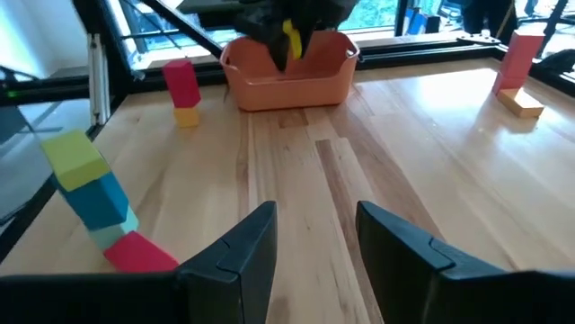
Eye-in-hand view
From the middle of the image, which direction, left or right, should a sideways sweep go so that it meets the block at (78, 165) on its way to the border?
left
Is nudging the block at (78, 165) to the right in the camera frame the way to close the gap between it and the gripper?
yes
